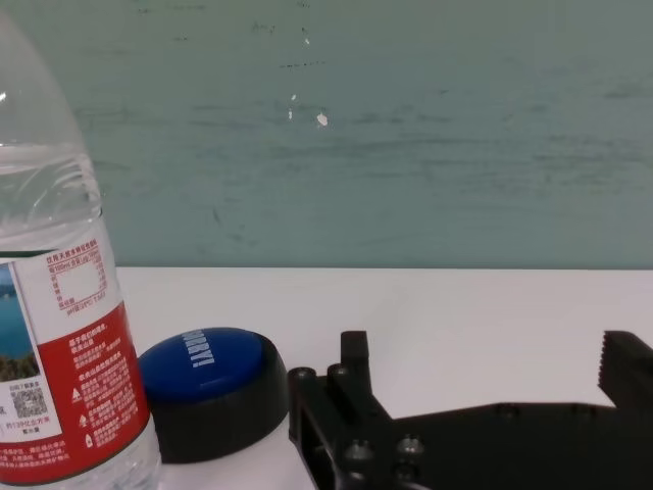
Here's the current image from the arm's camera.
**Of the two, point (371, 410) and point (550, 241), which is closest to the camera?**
Point (371, 410) is nearer the lens.

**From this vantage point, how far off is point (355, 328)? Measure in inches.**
It's about 16.2 inches away.

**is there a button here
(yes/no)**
Yes

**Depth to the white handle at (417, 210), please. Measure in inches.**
This image doesn't seem to have a white handle in it.

